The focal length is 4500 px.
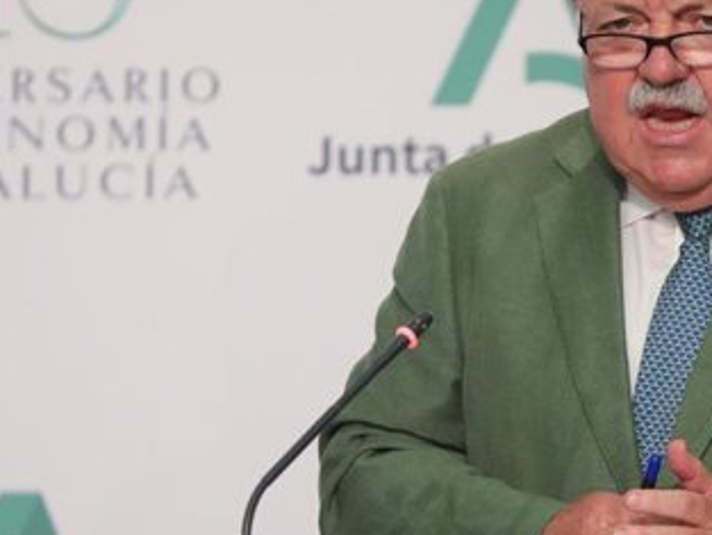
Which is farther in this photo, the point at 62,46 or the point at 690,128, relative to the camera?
the point at 62,46

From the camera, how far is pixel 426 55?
8.34 meters

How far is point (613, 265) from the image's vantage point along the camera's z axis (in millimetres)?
5475

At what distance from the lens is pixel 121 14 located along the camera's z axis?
27.3 feet

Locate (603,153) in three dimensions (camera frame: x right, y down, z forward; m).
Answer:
(0.31, -0.14, 5.70)

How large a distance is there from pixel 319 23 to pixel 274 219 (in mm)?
372

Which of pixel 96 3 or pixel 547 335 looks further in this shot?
pixel 96 3

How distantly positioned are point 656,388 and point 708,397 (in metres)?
0.15

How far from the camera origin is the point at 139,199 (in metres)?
8.32

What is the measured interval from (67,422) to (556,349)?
3.02m

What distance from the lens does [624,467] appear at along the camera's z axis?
5.25m

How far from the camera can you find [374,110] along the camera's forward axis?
327 inches

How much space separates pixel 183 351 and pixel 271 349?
16cm

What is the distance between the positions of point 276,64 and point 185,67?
169 millimetres

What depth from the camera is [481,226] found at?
571 centimetres

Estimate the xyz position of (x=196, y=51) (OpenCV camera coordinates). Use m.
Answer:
(-0.29, -0.40, 8.32)

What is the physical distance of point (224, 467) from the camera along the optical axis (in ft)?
27.4

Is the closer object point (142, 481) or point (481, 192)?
point (481, 192)

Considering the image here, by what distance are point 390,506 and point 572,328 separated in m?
0.40

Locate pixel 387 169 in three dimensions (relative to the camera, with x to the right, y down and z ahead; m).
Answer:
(0.06, -0.18, 8.32)

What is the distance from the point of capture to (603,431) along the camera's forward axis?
5.28 meters
